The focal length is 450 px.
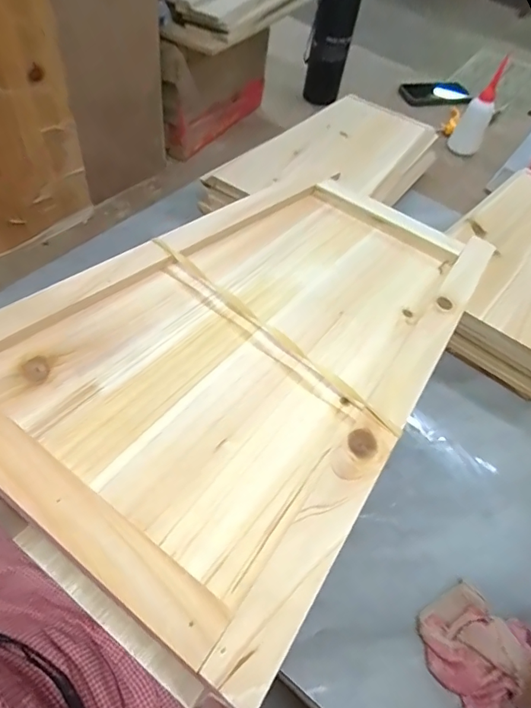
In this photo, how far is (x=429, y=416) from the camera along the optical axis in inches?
22.28

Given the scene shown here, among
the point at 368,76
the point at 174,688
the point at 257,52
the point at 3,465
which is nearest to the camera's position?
the point at 3,465

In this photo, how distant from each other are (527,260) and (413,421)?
12.54 inches

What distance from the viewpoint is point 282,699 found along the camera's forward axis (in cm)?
62.3

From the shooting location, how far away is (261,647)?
7.04 inches

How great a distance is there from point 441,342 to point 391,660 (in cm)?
29.8

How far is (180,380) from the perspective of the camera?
0.283 meters

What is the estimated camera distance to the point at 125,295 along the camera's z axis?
12.75 inches

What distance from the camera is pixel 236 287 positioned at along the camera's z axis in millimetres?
356

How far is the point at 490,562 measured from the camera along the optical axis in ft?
1.528

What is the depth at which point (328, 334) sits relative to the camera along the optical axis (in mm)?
340

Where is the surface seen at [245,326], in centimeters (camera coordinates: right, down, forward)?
(-1.5, -1.9, 33.0)

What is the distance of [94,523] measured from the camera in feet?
0.663

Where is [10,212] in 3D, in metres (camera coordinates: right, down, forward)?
(-0.364, -0.201, 0.641)

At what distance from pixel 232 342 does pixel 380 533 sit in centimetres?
29.3

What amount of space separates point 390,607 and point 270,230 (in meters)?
0.378

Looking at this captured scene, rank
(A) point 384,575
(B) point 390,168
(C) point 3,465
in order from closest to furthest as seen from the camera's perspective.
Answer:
1. (C) point 3,465
2. (A) point 384,575
3. (B) point 390,168

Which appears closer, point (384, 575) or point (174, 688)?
point (174, 688)

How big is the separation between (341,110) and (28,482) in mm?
906

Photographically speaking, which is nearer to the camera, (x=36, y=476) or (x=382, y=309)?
(x=36, y=476)

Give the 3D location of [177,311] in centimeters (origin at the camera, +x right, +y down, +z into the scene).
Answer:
(-6.4, -3.0, 32.5)

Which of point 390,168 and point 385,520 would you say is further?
point 390,168

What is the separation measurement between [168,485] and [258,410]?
0.245ft
